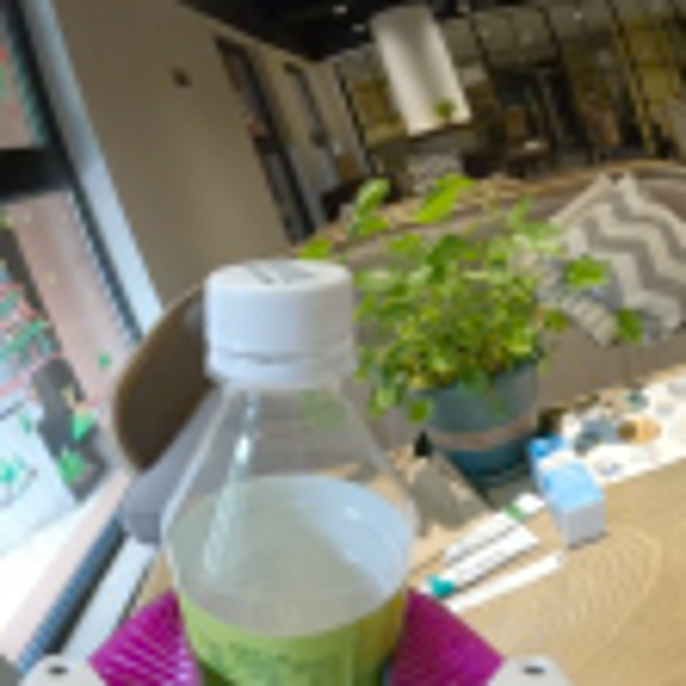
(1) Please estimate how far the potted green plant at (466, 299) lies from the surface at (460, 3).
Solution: Best guess: 5.956 m.
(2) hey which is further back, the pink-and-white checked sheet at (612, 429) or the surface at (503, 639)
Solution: There isn't a pink-and-white checked sheet in this view.
